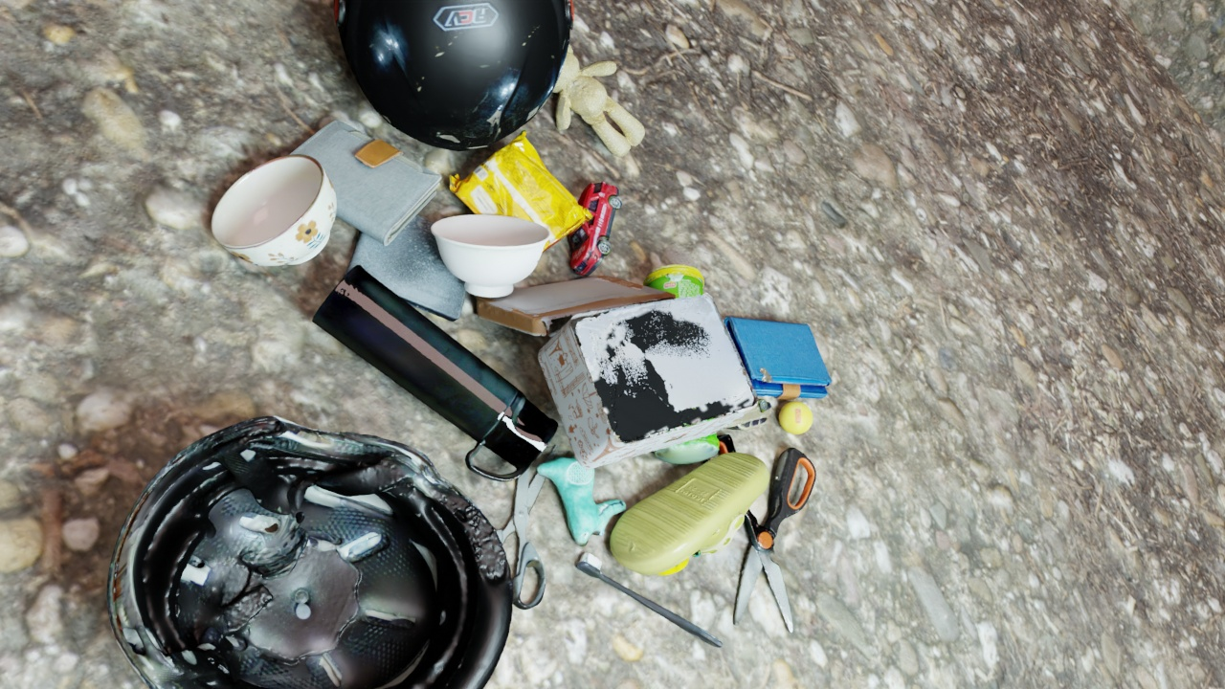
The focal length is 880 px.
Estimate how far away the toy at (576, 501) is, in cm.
88.3
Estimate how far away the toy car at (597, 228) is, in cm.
100.9
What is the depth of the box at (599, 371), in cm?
86.9
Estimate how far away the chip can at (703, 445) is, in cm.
98.2
